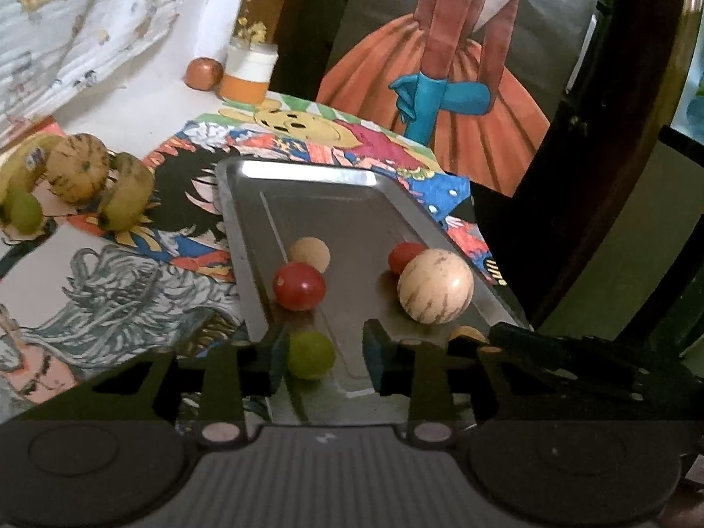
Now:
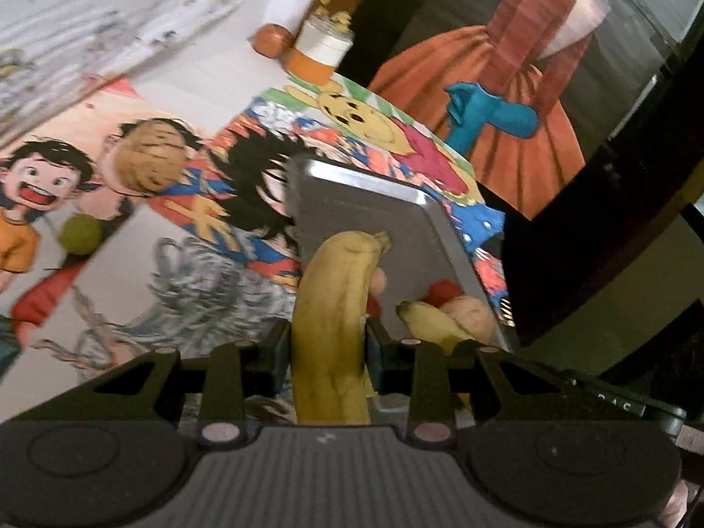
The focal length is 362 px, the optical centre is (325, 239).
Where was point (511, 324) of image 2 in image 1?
[502, 283]
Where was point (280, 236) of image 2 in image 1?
[209, 232]
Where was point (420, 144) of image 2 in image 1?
[369, 137]
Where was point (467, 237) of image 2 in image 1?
[433, 208]
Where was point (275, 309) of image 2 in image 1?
[200, 299]
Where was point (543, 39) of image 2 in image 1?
[473, 11]
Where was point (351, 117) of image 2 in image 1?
[291, 125]
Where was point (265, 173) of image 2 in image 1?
[195, 181]
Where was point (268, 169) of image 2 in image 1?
[198, 177]
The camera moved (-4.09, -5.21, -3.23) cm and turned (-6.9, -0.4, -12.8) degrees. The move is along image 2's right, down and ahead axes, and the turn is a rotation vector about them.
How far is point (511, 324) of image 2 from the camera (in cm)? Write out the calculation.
Same point in image 1: (502, 283)
Lens distortion: too large to triangulate
Estimated depth ≈ 35.4 cm
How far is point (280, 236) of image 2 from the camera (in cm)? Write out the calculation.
Same point in image 1: (209, 232)
Lens distortion: small
With the camera's turn undone = (209, 232) rotated by (6.9, 0.4, 12.8) degrees = (220, 163)
Parallax in y = 163 - 236 = -73 px
Pixels from centre = 163 - 239 = -76 px
Depth = (focal length * move down - pixels from centre * move ahead) / parallax = (362 * (-5.21) - (-76) * (-3.23)) / (-73) = (-1886.02 - 245.48) / (-73) = -2131.5 / (-73) = 29.2 cm
